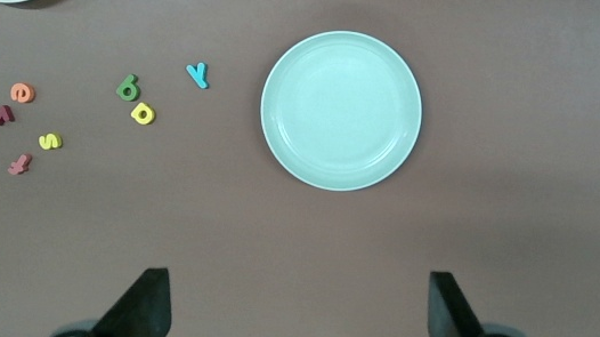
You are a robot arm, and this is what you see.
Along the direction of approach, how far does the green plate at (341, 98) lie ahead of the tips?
approx. 16.1 in

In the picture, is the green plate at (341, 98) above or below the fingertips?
above

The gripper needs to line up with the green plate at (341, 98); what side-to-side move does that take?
right 1.0 in

